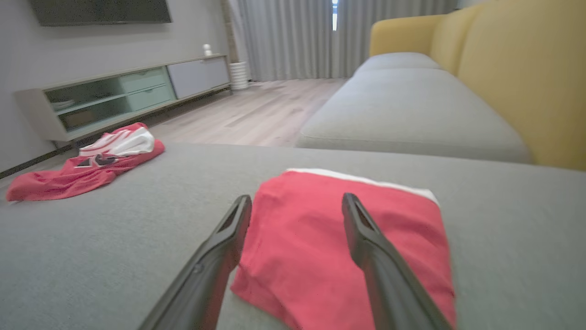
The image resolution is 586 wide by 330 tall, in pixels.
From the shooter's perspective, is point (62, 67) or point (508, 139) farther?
point (62, 67)

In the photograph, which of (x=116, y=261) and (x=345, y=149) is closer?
(x=116, y=261)

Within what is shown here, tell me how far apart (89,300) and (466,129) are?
71.2cm

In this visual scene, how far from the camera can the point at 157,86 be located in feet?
6.80

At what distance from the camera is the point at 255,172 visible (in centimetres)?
36.1

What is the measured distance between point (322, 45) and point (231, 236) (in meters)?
3.86

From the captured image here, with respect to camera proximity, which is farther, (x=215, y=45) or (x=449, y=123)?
(x=215, y=45)

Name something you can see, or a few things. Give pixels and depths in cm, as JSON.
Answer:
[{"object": "shorts", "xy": [305, 238], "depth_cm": 17.4}]

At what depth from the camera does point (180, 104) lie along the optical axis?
2822mm

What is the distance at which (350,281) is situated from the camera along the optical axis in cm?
14.7

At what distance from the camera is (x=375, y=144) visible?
55.2 centimetres

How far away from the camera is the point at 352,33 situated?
10.180ft

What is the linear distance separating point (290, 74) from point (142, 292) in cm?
395.6

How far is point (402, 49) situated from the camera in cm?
227.8

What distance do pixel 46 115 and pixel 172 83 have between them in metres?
1.03

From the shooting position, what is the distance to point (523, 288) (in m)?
0.17

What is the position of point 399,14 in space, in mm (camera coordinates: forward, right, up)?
(2811, 1359, 2164)

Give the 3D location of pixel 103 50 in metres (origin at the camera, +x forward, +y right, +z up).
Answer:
(1.907, -1.677, 1.176)
